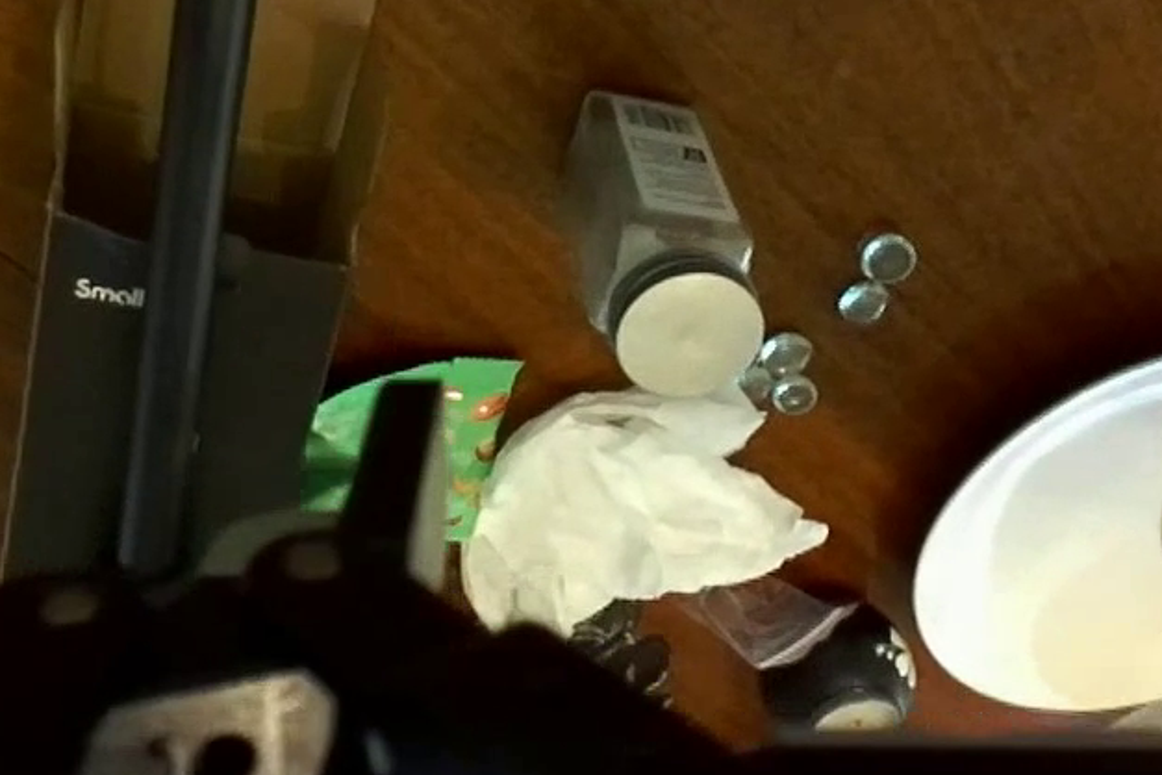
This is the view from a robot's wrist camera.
Can I get the width of the round white cap at pixel (690, 330)?
(A) 0.059m
(B) 0.028m
(C) 0.041m
=> C
